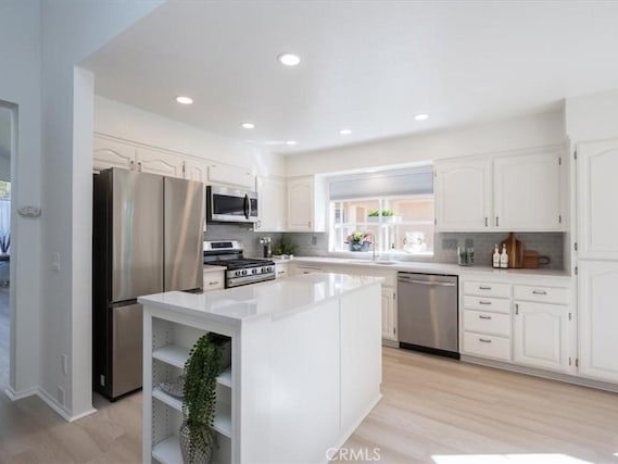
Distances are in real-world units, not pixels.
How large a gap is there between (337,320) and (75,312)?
1844mm

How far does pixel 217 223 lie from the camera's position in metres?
4.22

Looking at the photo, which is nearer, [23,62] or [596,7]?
[596,7]

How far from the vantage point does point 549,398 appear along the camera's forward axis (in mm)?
2578

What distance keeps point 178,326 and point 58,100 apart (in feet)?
6.75

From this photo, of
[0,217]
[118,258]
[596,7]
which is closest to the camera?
[596,7]

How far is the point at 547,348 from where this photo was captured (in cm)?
290

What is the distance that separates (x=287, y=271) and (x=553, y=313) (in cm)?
301

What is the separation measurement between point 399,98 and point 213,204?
2290 mm

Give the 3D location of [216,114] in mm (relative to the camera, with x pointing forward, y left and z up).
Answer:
(3223, 928, 1178)

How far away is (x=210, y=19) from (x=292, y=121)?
170 centimetres

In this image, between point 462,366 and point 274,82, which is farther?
point 462,366

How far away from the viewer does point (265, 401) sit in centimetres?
138

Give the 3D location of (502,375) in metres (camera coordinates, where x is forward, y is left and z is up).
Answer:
(3.02, -1.82, -1.35)

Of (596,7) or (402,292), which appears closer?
(596,7)

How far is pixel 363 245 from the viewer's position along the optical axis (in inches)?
185

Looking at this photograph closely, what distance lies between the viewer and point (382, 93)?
2.71 meters

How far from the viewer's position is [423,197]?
166 inches

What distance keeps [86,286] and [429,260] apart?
12.0 ft

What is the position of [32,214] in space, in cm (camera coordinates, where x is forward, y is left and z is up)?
(254, 220, 14)

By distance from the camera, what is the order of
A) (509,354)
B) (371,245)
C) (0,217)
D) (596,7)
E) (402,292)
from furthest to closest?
1. (0,217)
2. (371,245)
3. (402,292)
4. (509,354)
5. (596,7)

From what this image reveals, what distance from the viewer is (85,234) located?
231cm

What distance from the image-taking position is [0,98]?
7.98ft
